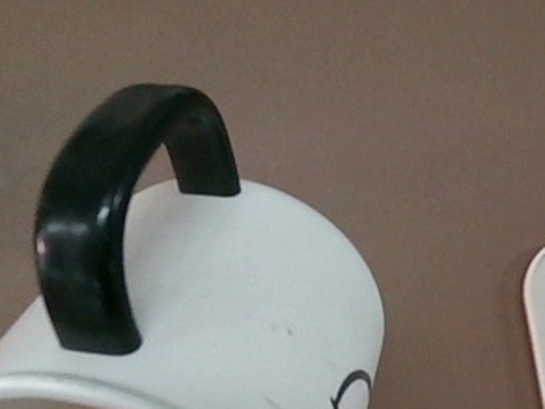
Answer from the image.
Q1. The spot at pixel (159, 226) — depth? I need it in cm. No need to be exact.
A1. Depth: 17 cm.

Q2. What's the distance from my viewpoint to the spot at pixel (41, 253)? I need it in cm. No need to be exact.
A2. I'd estimate 12 cm.

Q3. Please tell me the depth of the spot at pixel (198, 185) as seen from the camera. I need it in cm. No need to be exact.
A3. Its depth is about 18 cm.

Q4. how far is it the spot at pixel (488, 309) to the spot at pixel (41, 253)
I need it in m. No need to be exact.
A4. Estimated: 0.33 m.

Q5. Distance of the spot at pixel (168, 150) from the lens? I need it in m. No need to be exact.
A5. It's 0.17 m away.

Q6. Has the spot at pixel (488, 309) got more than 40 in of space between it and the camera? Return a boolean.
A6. False

